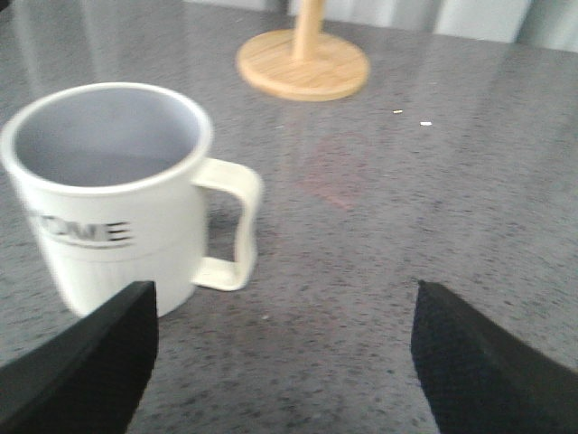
Measure how much further back the point at x=514, y=92 is relative to the cup at x=116, y=194. (Unit: cm) Digits only. Answer: 29.4
Quick one: how much further out is the point at x=513, y=65 than the point at x=52, y=247 (cm)? Digits only. Answer: 31.3
What's the distance from my viewpoint to the point at x=403, y=391 (cm)? Digits only. Answer: 21.9
Check the photo: how much farther is the point at x=490, y=23 than the point at x=120, y=278 (cm)? Digits only. Answer: 33.5
